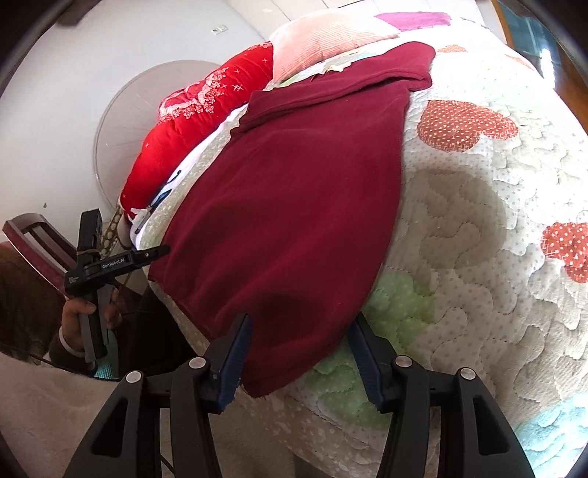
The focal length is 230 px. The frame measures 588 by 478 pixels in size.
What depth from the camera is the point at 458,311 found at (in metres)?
0.082

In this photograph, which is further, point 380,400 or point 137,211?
point 137,211

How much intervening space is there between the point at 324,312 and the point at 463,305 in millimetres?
71

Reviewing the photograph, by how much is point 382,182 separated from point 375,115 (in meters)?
0.095

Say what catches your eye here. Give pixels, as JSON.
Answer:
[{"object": "pink pillow", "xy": [326, 37]}]

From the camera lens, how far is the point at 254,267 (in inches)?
6.34

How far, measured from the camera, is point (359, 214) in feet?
0.433

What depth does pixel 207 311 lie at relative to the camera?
173mm

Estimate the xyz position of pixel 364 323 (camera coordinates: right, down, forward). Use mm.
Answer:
(32, 29, 98)

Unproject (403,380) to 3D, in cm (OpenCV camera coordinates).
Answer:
(3.7, 4.1, 6.4)

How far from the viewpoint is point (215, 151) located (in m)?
0.455

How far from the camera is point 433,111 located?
0.143 meters

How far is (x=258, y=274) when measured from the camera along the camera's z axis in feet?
0.511

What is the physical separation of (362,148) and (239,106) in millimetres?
712

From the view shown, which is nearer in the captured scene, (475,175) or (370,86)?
(475,175)

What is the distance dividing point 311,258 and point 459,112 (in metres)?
0.182

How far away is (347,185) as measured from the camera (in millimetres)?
146

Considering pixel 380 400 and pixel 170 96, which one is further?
pixel 170 96
